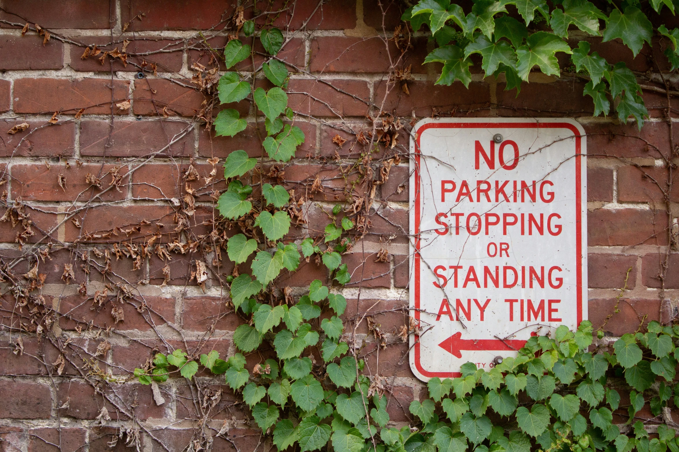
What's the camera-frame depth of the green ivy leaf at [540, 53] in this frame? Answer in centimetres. 91.0
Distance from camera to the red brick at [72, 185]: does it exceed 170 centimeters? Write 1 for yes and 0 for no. 0
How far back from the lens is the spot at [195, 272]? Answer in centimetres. 100.2
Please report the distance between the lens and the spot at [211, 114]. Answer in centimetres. 99.4
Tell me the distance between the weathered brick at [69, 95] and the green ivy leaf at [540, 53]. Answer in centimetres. 80.0
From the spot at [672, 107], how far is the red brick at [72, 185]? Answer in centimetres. 106.3
